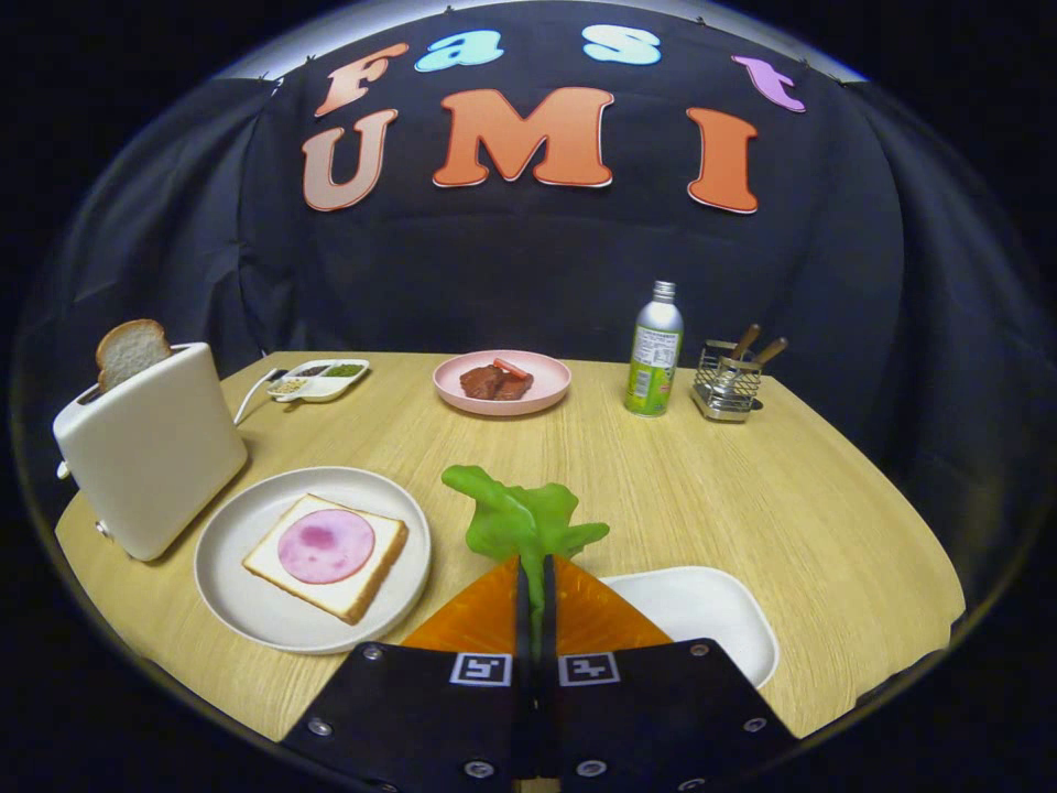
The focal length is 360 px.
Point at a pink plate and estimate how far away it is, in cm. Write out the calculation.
Pixel: (545, 367)
Edge pixels: (434, 383), (569, 383)
Apparent size = 569 - 434 = 135 px
True size ~ 20.8 cm
Distance = focal length * true size / apparent size = 360 * 20.8 / 135 = 55.5 cm
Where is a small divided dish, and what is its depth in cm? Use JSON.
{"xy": [325, 387], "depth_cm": 50.6}
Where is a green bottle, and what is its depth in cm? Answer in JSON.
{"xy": [657, 321], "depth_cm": 41.9}
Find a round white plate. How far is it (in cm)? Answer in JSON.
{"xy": [311, 634], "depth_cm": 14.6}
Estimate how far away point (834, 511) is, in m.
0.27
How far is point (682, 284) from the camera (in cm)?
65.0
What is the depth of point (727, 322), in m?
0.67
